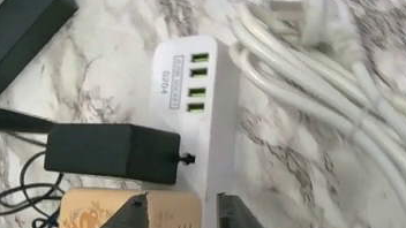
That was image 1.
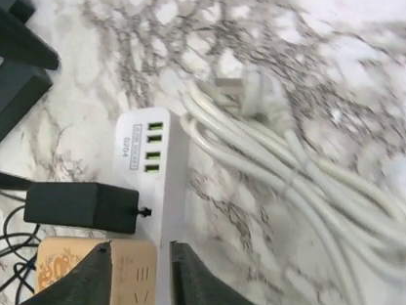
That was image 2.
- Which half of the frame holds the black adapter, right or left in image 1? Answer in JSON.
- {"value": "left"}
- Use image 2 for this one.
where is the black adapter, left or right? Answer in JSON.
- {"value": "left"}
